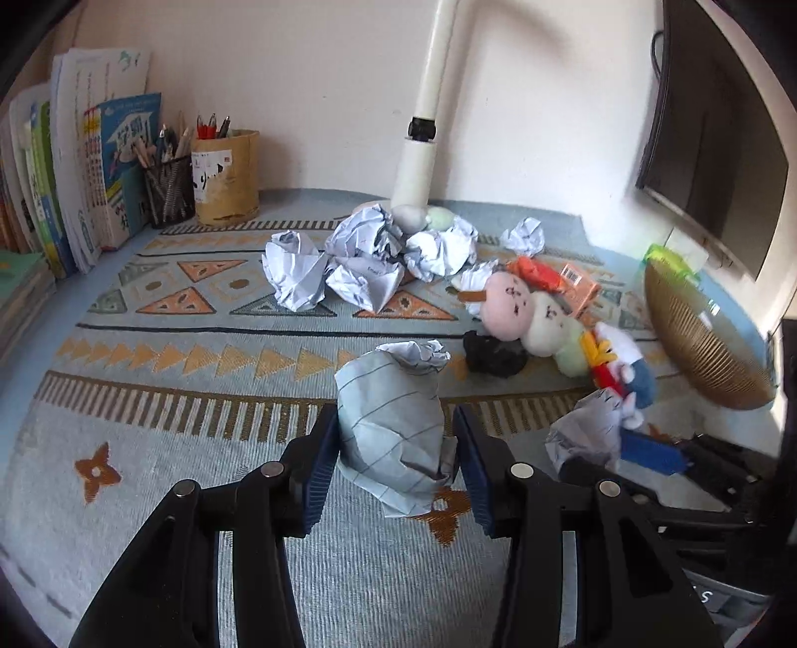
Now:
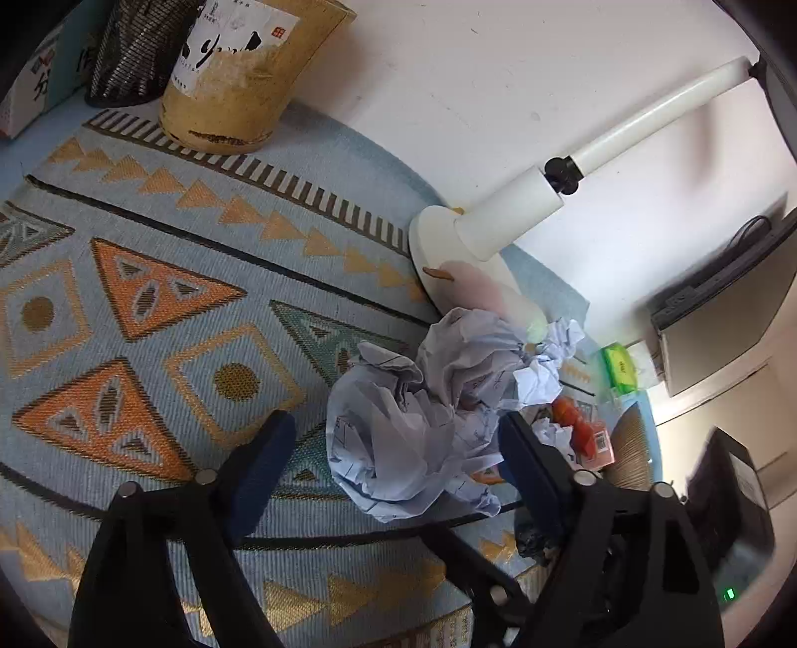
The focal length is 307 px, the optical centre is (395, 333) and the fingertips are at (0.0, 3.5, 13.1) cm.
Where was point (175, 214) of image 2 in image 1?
[214, 247]
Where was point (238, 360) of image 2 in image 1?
[241, 278]
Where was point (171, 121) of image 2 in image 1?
[203, 219]
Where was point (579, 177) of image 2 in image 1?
[430, 123]
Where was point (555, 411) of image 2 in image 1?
[521, 274]
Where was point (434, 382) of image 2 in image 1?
[331, 250]
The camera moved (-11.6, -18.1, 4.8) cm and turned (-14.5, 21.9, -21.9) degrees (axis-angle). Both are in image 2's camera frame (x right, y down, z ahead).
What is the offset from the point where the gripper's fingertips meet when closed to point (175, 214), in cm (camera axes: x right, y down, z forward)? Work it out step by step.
In image 1: (214, 247)
Lens distortion: too large to triangulate
Depth: about 11.8 cm
Right of the camera: about -11.2 cm
Down from the camera: about -6.1 cm
From the fingertips = (right, down, depth) - fingertips = (-11.2, -6.1, 11.8) - (0.0, 3.5, 13.1) = (-11.2, -9.6, -1.3) cm
Between the fingers? no
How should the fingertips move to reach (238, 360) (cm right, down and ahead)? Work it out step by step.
In image 1: (241, 278)
Lens distortion: too large to triangulate
Depth: about 11.7 cm
Right of the camera: about -6.6 cm
Down from the camera: about 1.1 cm
From the fingertips = (right, down, depth) - fingertips = (-6.6, 1.1, 11.7) - (0.0, 3.5, 13.1) = (-6.6, -2.4, -1.4) cm
Between the fingers? no
